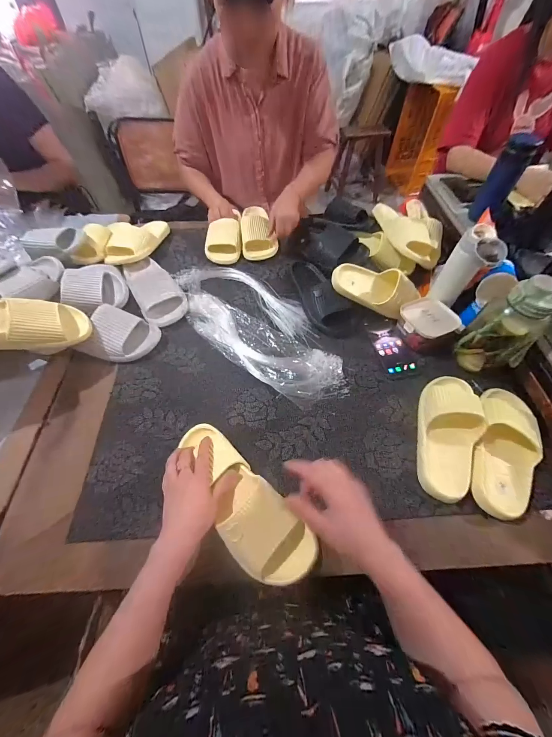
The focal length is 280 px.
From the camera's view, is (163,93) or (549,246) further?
(163,93)

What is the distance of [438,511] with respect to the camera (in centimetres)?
48.0

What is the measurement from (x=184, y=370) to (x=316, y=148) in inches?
30.64

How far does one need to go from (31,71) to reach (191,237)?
5.067 feet

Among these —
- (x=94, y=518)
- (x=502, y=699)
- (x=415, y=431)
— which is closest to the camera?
(x=502, y=699)

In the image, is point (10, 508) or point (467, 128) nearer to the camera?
point (10, 508)

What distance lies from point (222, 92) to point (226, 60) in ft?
0.204

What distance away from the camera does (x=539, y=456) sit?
48.6cm

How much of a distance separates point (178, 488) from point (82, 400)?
0.346 metres

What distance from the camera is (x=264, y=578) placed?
37.6 cm

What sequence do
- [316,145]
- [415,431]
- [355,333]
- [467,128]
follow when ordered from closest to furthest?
[415,431]
[355,333]
[316,145]
[467,128]

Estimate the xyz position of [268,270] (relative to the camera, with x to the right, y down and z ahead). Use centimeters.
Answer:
(-2.1, -28.7, 81.4)

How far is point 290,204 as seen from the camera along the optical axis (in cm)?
76.8

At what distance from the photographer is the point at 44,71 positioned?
1.459m

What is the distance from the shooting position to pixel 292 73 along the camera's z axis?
0.775 m

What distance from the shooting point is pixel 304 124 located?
822mm

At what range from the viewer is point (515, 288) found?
49.3cm

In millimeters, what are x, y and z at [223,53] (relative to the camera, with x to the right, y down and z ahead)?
(-137, -826, 734)

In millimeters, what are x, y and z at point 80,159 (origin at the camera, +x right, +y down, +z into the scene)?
(-1215, -1298, 1736)

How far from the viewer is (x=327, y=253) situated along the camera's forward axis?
74.1 cm

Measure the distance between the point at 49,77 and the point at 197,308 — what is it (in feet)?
6.247

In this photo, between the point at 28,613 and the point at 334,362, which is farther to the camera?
the point at 28,613

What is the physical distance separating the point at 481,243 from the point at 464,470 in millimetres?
428
